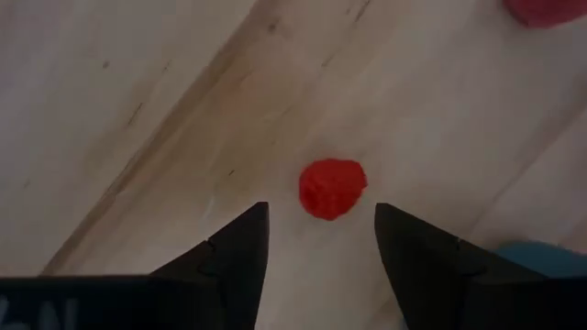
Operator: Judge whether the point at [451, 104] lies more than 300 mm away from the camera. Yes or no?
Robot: No
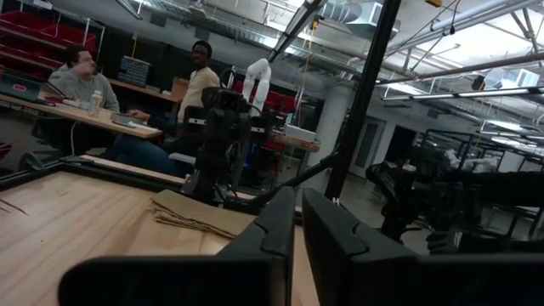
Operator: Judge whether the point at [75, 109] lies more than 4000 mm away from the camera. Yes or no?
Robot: No
